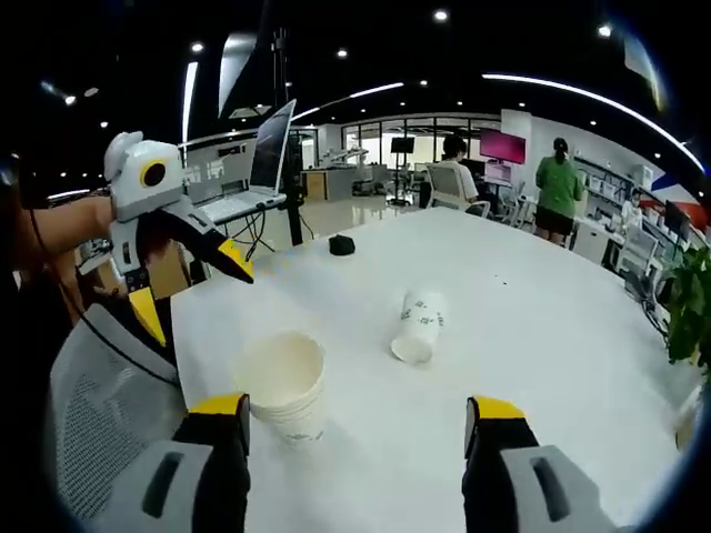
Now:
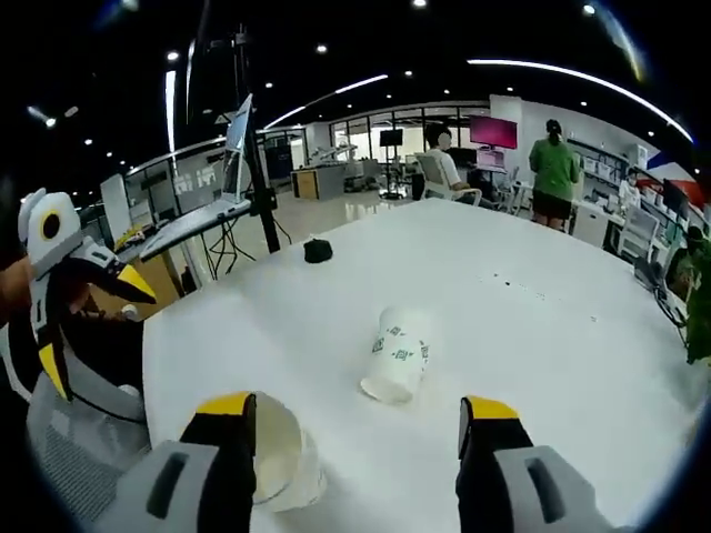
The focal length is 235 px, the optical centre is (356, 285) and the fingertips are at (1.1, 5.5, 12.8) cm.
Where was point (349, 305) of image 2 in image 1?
[374, 291]
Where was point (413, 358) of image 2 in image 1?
[433, 324]
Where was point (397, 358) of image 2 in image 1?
[421, 323]
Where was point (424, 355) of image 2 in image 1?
[440, 324]
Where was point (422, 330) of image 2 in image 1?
[440, 305]
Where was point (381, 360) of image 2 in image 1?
[409, 324]
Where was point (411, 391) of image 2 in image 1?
[432, 351]
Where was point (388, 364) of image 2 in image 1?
[415, 328]
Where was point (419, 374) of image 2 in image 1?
[436, 340]
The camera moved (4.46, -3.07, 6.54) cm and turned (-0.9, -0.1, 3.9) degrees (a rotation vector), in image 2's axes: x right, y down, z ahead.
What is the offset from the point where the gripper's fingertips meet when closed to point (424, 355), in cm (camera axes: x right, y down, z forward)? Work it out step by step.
Match in image 1: (440, 324)
Lens distortion: small
With the camera's turn undone = (440, 324) rotated by (0.9, 0.1, -3.9) degrees = (443, 314)
Disparity in y = 314 - 355 = -41 px
Pixels from centre = 314 - 285 = 29 px
Depth = (focal length * move down - pixels from centre * move ahead) / disparity = (235 * (-3.07) - 29 * 6.54) / (-41) = (-721.45 - 189.66) / (-41) = -911.11 / (-41) = 22.2 cm
Right of the camera: about 6.9 cm
Down from the camera: about 7.1 cm
Offset = (right, down, depth) - fingertips = (6.9, 7.1, 22.2) - (1.1, 5.5, 12.8) = (5.8, 1.6, 9.4) cm
Is that point where the fingertips would close? no
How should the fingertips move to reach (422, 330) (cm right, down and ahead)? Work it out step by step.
Match in image 1: (440, 305)
Lens distortion: small
With the camera's turn undone = (440, 305) rotated by (0.9, 0.1, -3.9) degrees = (441, 296)
Disparity in y = 296 - 330 = -34 px
Pixels from centre = 296 - 285 = 11 px
Depth = (focal length * move down - pixels from centre * move ahead) / disparity = (235 * (-3.07) - 11 * 6.54) / (-34) = (-721.45 - 71.94) / (-34) = -793.39 / (-34) = 23.3 cm
Right of the camera: about 6.9 cm
Down from the camera: about 4.7 cm
Offset = (right, down, depth) - fingertips = (6.9, 4.7, 23.3) - (1.1, 5.5, 12.8) = (5.8, -0.8, 10.5) cm
Is that point where the fingertips would close? no
